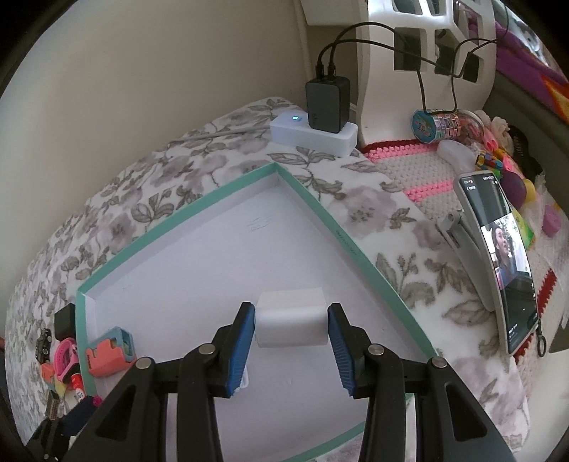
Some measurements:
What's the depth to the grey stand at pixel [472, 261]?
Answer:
around 6.2in
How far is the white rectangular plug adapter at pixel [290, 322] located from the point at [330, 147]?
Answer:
around 8.6in
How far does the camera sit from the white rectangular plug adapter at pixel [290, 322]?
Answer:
around 4.6in
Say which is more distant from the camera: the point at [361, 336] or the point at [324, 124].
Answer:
the point at [324, 124]
